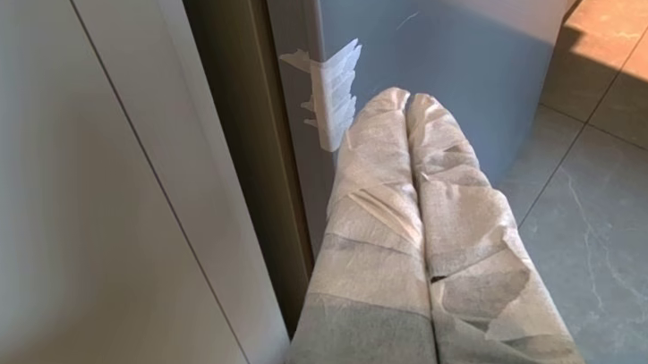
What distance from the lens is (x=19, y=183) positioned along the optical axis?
13.45 inches

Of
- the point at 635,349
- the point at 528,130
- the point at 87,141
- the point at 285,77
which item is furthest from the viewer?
the point at 528,130

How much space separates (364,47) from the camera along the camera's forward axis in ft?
1.386

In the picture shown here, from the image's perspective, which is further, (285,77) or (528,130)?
(528,130)

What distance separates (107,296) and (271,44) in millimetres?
228

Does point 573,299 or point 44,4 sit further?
point 573,299

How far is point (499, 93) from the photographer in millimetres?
812

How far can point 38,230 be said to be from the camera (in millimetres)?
369

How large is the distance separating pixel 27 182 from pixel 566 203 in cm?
99.5

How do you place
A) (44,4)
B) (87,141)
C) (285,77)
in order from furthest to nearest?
(285,77) > (87,141) > (44,4)

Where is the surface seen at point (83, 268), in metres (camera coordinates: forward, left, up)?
(0.421, 0.168, -0.059)

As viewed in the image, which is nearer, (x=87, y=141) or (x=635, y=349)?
(x=87, y=141)

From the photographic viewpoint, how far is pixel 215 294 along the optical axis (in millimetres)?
601

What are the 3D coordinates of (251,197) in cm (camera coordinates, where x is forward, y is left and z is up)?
(61.4, 7.6, -1.4)

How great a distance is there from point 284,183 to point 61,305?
217mm

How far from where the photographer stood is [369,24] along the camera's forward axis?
1.350ft

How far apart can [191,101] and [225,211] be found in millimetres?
139

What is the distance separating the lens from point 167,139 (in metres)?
0.427

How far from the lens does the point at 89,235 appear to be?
1.344 ft

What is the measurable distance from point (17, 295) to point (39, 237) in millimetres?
43

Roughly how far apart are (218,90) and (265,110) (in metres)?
0.047

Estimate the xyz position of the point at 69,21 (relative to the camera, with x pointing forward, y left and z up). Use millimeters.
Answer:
(314, 136, 86)

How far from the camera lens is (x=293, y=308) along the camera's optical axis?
0.804m
